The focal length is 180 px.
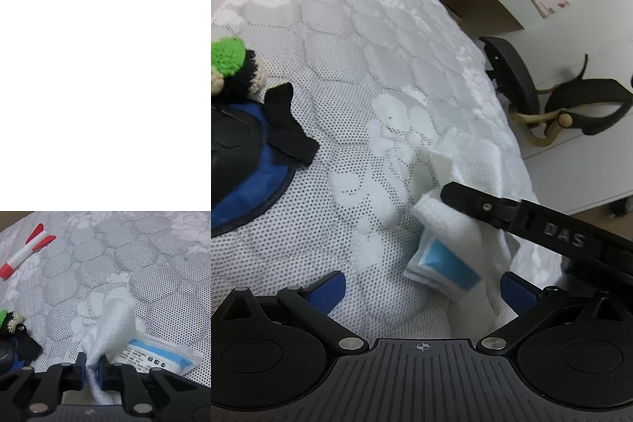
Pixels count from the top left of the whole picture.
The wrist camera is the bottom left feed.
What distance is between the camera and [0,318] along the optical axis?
262 millimetres

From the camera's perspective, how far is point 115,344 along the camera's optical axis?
13.7 centimetres

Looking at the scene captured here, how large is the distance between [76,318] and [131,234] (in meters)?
0.202

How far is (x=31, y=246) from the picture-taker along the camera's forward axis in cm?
40.2

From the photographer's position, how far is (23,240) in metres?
0.510

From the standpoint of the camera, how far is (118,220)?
371mm

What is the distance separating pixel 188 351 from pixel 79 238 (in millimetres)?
333

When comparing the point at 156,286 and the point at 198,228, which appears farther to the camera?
the point at 198,228

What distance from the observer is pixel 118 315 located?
14.4 cm

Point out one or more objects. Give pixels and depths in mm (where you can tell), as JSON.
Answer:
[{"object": "white wipe", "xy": [113, 326], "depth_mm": 140}, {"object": "red-and-white toy rocket", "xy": [26, 252], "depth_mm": 399}, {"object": "quilted mattress", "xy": [162, 261], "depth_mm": 259}, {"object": "blue-and-white wipe pack", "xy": [159, 357]}]

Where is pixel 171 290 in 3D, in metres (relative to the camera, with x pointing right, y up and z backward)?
(0.090, 0.034, -0.226)

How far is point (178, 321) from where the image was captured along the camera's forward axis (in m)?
0.200

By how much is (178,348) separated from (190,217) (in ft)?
0.925

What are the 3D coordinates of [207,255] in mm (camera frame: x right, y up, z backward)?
(163, 95, -235)

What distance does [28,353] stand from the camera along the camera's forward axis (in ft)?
0.752

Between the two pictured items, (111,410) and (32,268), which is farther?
(32,268)

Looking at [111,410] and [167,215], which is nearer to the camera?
[111,410]

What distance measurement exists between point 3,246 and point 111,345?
2.149ft
